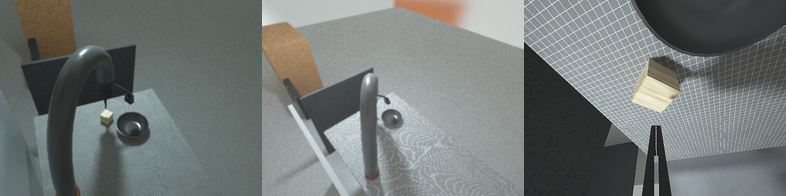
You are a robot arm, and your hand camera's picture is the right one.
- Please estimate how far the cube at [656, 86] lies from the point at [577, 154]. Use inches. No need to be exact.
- 19in
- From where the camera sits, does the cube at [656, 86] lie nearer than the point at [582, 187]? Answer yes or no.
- yes
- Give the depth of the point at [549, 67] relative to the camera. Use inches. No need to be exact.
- 17in
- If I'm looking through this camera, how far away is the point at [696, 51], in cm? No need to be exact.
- 11cm
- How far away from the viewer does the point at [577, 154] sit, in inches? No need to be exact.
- 18in
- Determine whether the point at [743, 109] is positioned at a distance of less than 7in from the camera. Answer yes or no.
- no
